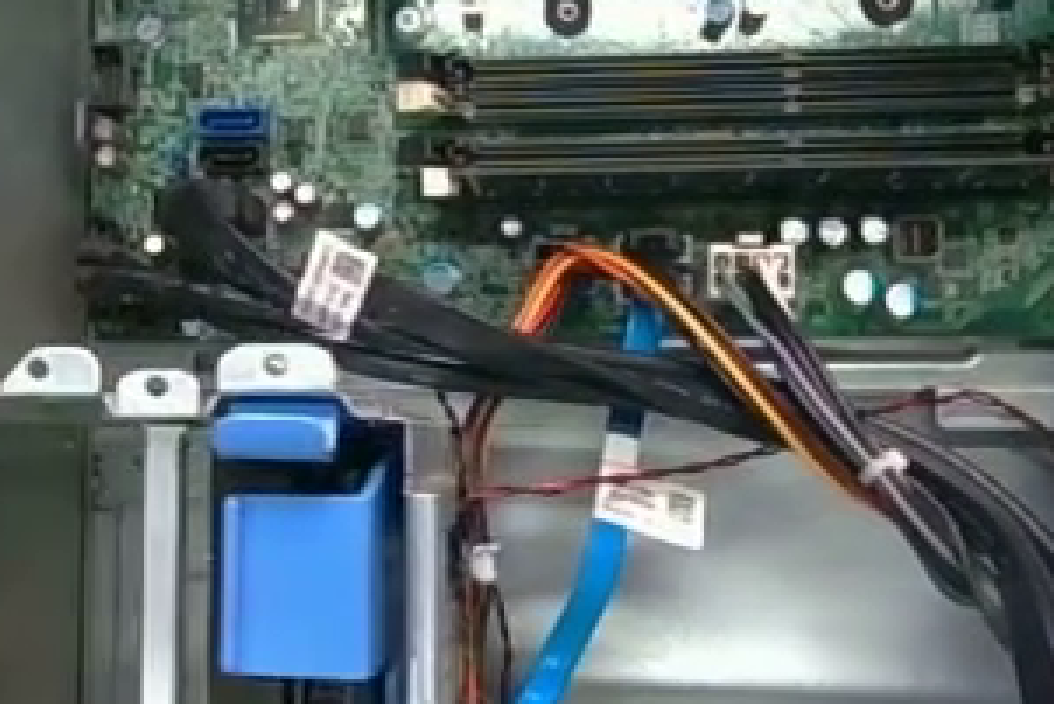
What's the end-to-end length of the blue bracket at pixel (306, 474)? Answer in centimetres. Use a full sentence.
From one end to the other, the blue bracket at pixel (306, 474) is roughly 4.0 centimetres.

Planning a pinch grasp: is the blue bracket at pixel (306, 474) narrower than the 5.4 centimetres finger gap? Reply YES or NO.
YES.

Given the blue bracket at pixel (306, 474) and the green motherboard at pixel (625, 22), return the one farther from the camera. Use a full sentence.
Of the blue bracket at pixel (306, 474) and the green motherboard at pixel (625, 22), the one sitting further away is the green motherboard.

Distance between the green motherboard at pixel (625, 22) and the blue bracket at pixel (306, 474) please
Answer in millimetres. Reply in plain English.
Straight-line distance, the green motherboard at pixel (625, 22) to the blue bracket at pixel (306, 474): 180 millimetres.

